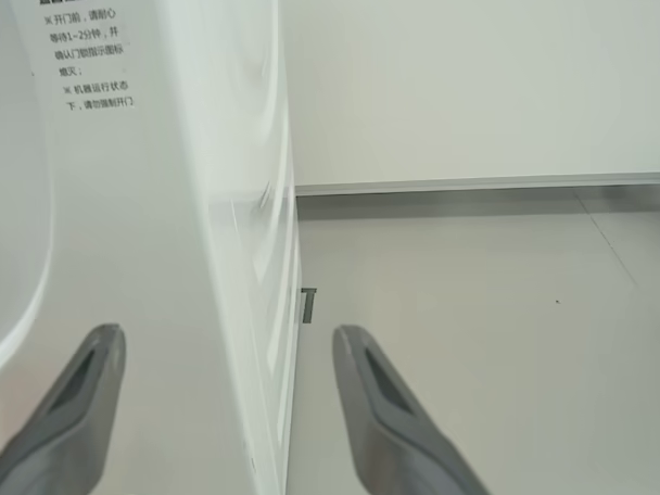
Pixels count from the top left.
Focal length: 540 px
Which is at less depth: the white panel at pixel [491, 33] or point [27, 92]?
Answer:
point [27, 92]
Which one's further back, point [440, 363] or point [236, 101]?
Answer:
point [440, 363]
